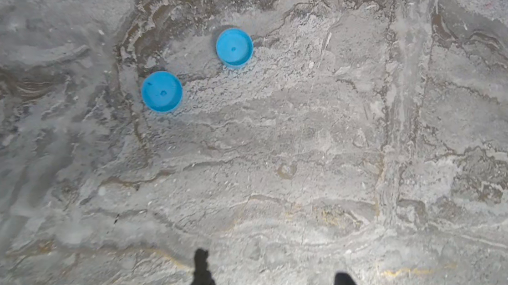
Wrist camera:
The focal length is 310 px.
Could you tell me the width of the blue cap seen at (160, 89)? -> 2.7cm
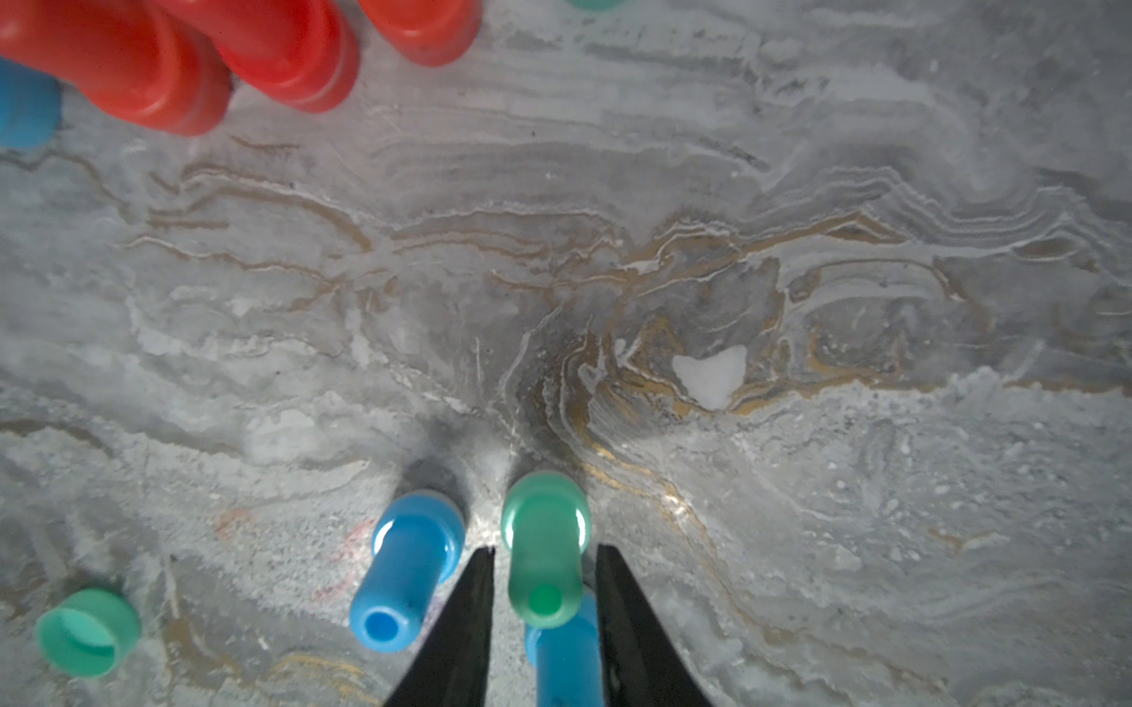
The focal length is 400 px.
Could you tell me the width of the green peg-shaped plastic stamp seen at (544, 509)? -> 1.9cm
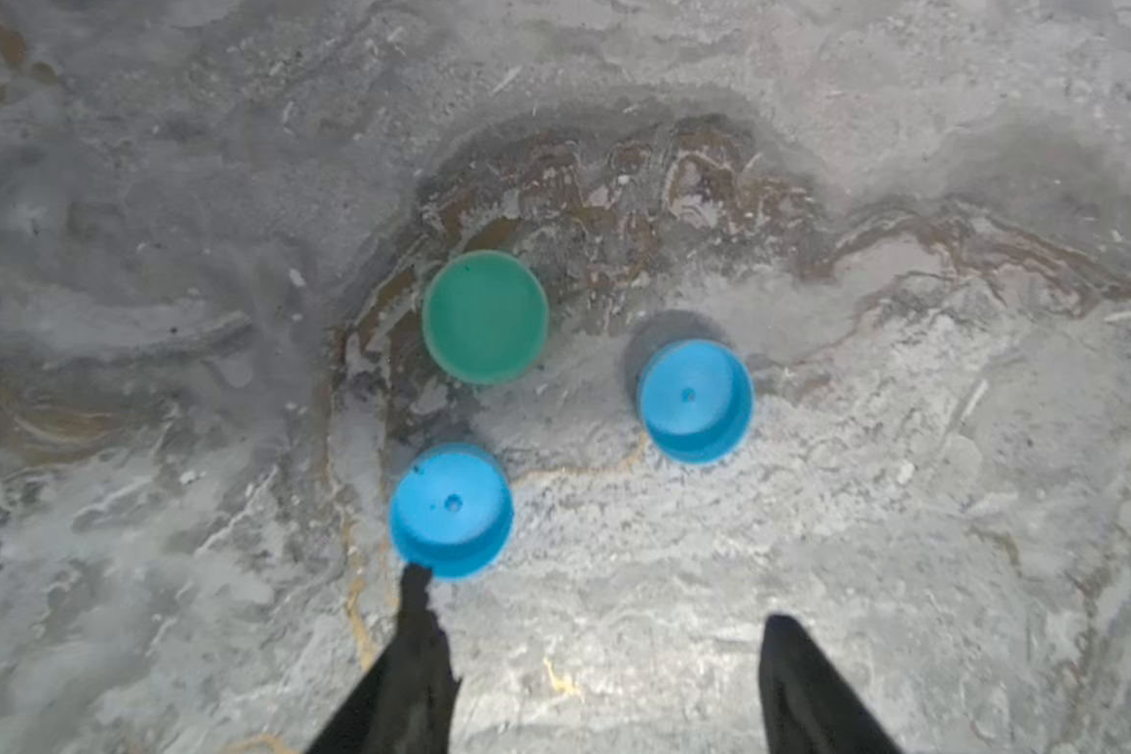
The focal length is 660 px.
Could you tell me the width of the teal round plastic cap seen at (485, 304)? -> 2.7cm
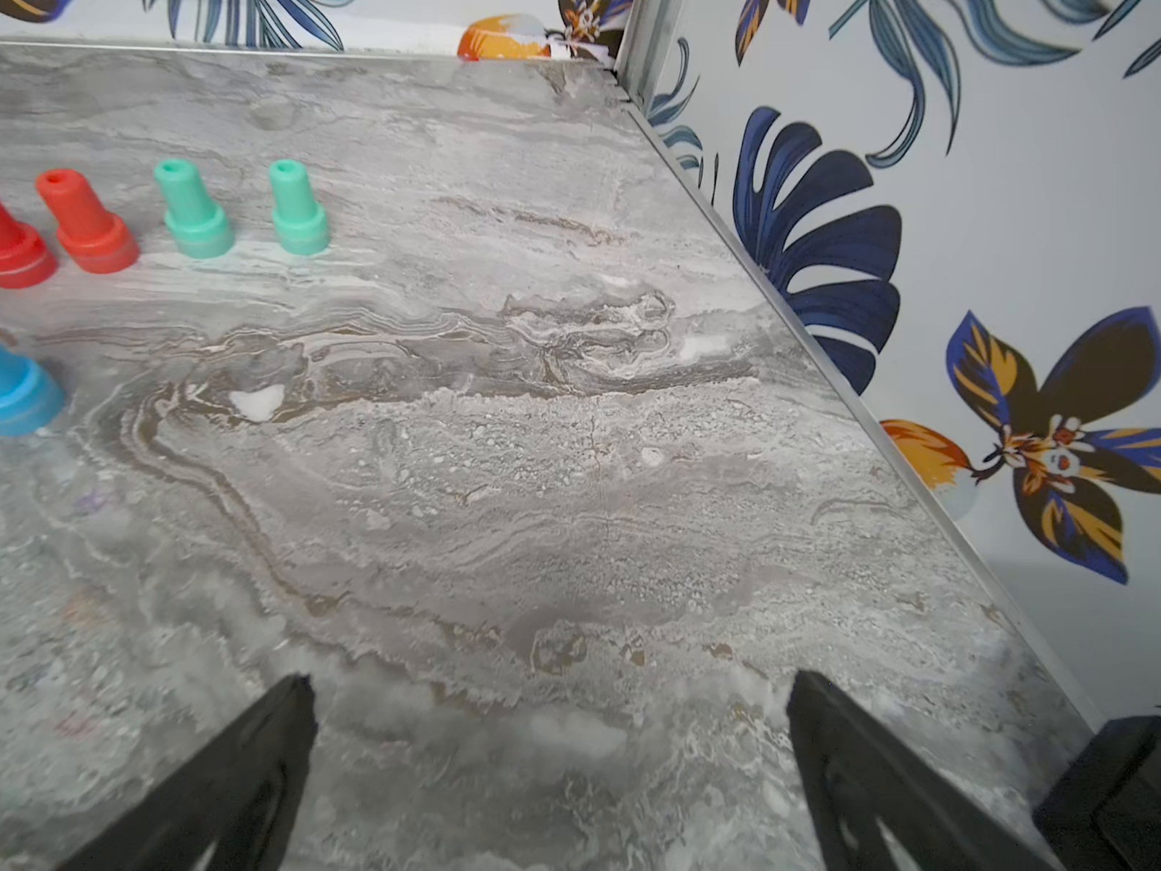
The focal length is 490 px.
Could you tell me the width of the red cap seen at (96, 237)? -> 2.5cm
